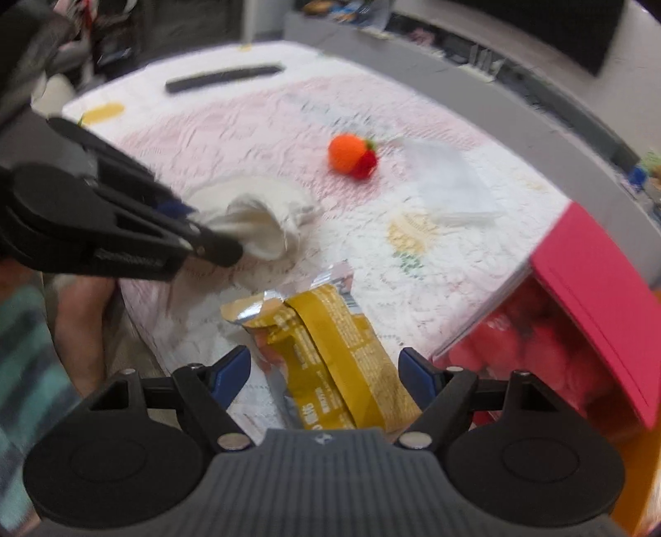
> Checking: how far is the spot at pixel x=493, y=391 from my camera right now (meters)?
0.080 m
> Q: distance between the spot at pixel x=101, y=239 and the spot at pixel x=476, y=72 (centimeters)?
182.3 cm
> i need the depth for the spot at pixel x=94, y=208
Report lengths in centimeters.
8.5 cm
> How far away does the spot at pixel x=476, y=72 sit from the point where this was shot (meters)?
1.253 m
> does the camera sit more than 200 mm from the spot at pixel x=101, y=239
no
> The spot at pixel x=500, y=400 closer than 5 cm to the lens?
no
